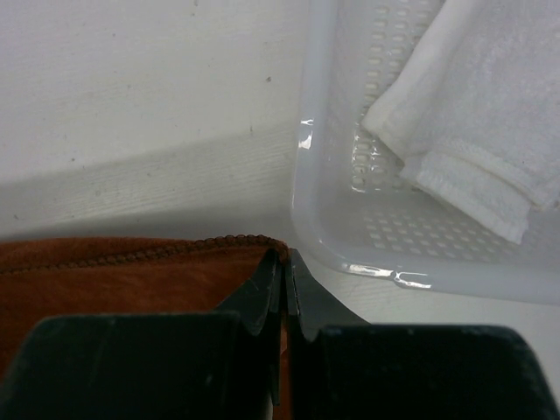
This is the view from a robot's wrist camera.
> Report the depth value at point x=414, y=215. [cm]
About 25.5 centimetres.
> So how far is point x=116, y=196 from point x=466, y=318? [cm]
About 32.0 centimetres.
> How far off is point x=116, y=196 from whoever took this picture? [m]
About 0.291 metres.
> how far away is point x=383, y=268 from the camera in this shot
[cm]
About 18.7 centimetres.
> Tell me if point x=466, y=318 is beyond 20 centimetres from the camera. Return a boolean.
True
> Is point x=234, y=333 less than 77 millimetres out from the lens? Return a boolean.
True
